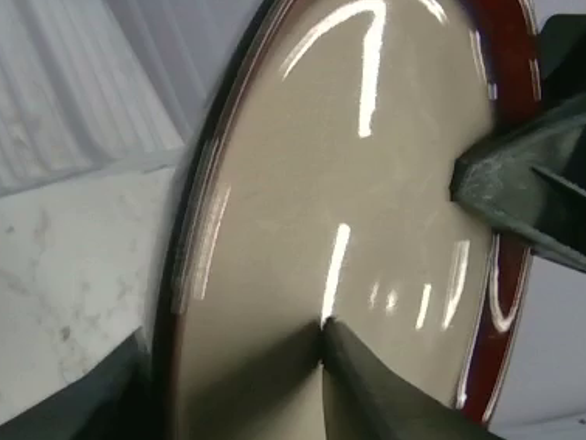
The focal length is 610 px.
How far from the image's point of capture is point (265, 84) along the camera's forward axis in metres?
0.126

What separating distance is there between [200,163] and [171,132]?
0.641 m

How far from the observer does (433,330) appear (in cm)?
20.7

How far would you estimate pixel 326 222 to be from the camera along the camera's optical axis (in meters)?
0.152

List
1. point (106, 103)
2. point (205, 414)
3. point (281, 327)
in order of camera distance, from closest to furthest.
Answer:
point (205, 414) < point (281, 327) < point (106, 103)

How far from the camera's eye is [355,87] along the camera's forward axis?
15.4 centimetres

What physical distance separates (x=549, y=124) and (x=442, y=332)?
3.15 inches

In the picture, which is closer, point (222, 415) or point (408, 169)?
point (222, 415)

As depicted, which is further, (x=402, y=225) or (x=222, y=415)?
(x=402, y=225)

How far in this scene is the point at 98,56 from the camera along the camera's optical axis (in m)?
0.618

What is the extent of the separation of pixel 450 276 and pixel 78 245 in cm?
34.3

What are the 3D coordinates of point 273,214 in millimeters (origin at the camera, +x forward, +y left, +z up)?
(133, 4, 1)

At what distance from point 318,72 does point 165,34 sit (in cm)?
66.3

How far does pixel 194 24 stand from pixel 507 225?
24.03 inches

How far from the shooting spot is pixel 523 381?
0.840 metres

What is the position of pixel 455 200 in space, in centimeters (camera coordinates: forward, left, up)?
(20.3, -5.2, 0.6)

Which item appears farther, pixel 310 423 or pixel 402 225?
pixel 402 225

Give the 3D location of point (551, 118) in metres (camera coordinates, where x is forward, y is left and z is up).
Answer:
(0.221, -0.090, 0.035)

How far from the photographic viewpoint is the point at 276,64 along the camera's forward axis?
12.8 cm

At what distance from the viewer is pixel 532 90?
0.721ft

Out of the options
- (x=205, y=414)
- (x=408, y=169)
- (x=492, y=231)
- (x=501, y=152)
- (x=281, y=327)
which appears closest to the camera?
(x=205, y=414)

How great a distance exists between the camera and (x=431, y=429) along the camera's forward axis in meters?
0.082

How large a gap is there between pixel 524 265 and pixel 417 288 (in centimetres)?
7.0
